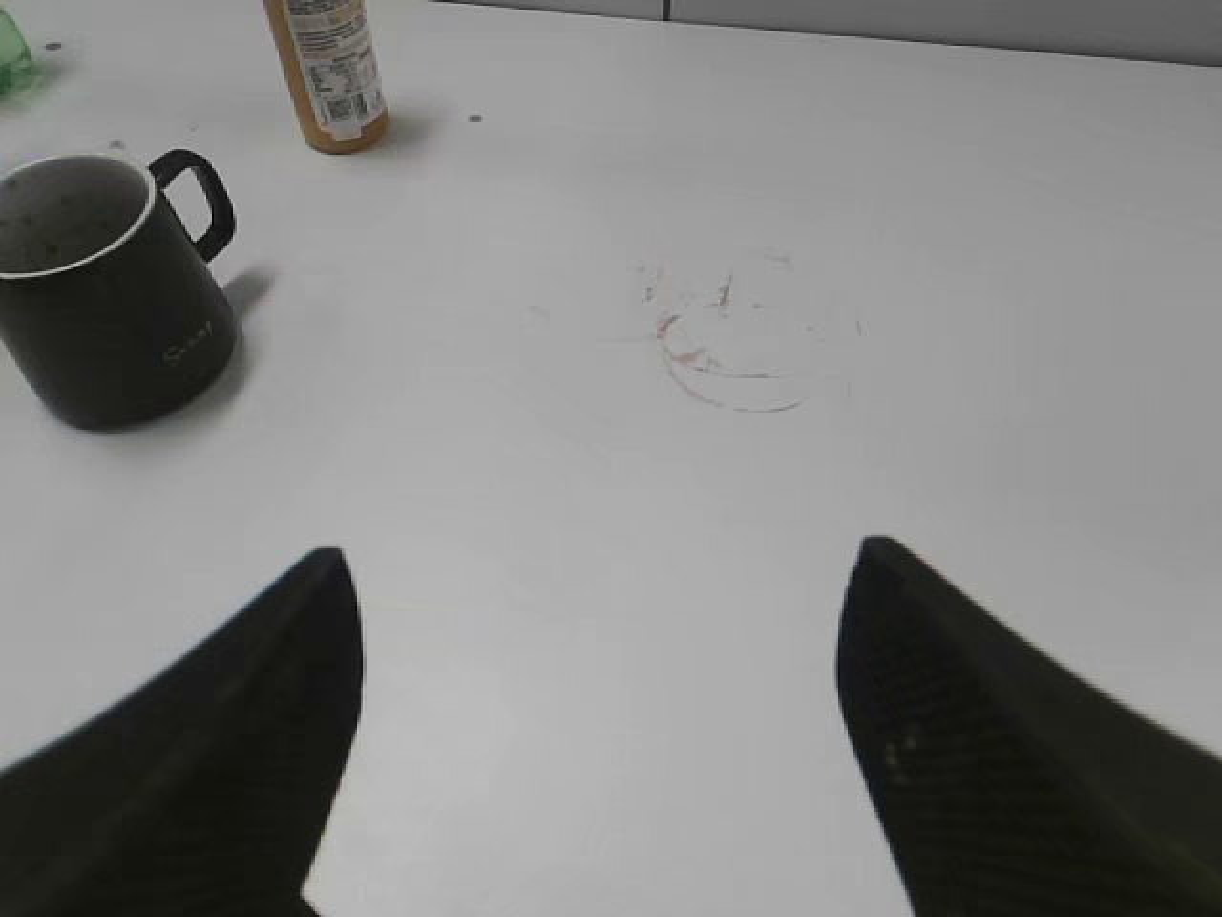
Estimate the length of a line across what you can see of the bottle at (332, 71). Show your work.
Actual size ≈ 4.8 cm
Edge pixels: (286, 81), (374, 62)
Size in the image = √((374 - 286)² + (81 - 62)²) = 90 px
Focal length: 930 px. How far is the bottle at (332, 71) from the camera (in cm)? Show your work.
Depth = focal length × actual size / size in the image = 930 × 4.8 / 90 = 49.6 cm
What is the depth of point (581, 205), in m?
0.511
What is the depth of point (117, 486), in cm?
39.5
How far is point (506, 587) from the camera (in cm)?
36.1
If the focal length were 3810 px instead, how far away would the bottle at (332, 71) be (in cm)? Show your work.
Depth = focal length × actual size / size in the image = 3810 × 4.8 / 90 = 203.2 cm
